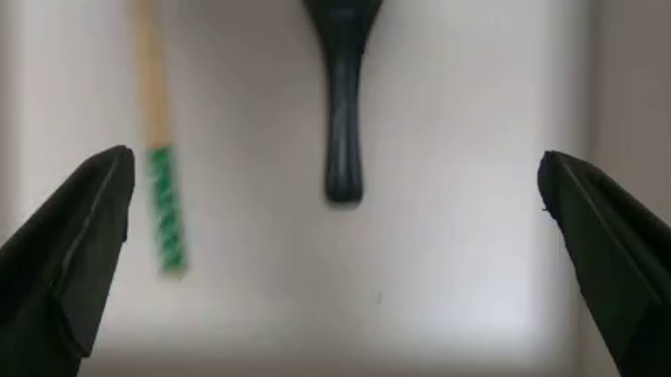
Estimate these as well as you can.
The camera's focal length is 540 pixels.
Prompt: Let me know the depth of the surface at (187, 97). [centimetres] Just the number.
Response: 30.0

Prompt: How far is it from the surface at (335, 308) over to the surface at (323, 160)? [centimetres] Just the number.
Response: 8.6

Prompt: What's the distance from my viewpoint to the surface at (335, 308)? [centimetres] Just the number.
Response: 31.4

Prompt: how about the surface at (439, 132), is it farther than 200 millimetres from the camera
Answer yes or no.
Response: yes

